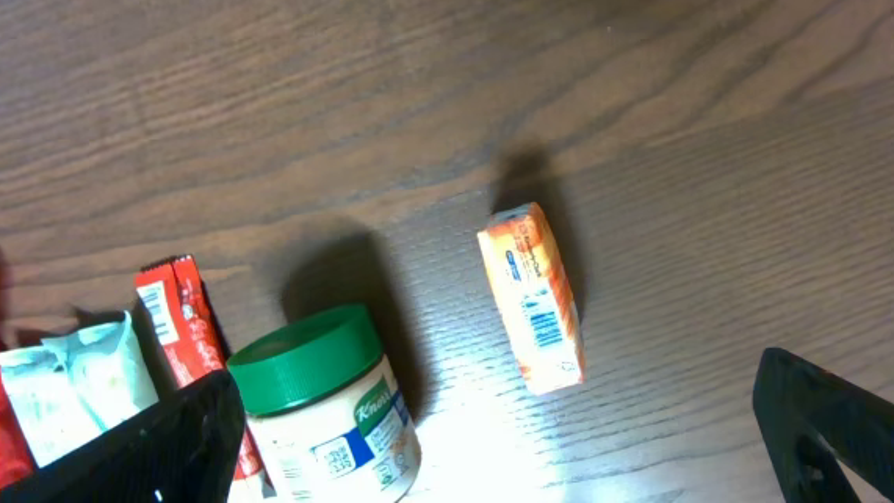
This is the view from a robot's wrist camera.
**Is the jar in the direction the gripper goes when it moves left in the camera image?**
yes

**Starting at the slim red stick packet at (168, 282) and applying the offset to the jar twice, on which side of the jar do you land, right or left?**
right

